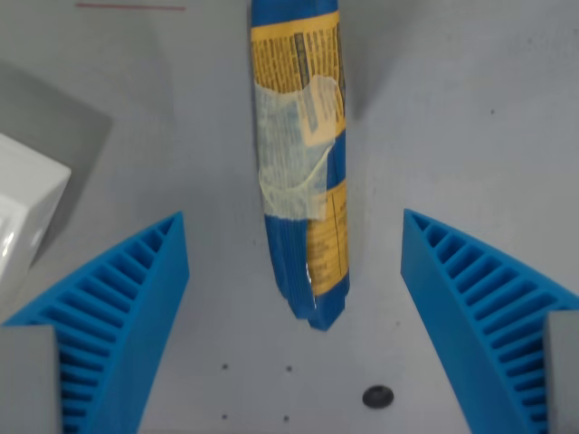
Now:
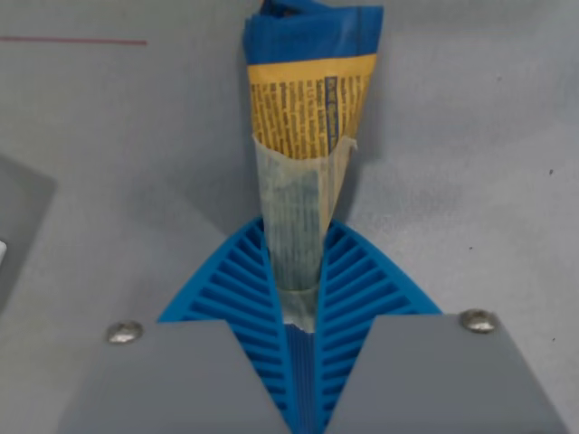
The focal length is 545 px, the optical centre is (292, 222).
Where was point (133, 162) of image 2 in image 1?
[163, 105]
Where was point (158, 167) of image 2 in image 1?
[182, 109]
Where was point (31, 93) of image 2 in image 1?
[90, 53]
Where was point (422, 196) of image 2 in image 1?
[378, 130]
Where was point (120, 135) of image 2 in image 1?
[154, 84]
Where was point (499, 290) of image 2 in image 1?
[439, 205]
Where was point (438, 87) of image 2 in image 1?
[386, 46]
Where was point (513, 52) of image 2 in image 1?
[439, 20]
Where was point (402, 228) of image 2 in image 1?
[364, 155]
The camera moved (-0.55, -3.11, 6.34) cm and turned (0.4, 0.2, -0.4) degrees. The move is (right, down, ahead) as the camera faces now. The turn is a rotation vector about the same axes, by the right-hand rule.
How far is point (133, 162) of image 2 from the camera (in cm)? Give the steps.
In image 1: (163, 105)
Lens distortion: small
Corrected for the turn = (163, 105) rotated by (-0.4, -0.2, 0.4) degrees = (162, 108)
Parallax in y = 108 - 162 = -54 px
Pixels from centre = 108 - 222 = -114 px
Depth = (focal length · move down - pixels from centre · move ahead) / parallax = (545 · (-3.11) - (-114) · 6.34) / (-54) = (-1694.95 - (-722.76)) / (-54) = -972.19 / (-54) = 18.0 cm
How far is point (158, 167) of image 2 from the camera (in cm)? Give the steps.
In image 1: (182, 109)
Lens distortion: small
Corrected for the turn = (182, 109) rotated by (-0.4, -0.2, 0.4) degrees = (181, 112)
Parallax in y = 112 - 167 = -55 px
Pixels from centre = 112 - 222 = -110 px
Depth = (focal length · move down - pixels from centre · move ahead) / parallax = (545 · (-3.11) - (-110) · 6.34) / (-55) = (-1694.95 - (-697.4)) / (-55) = -997.55 / (-55) = 18.1 cm
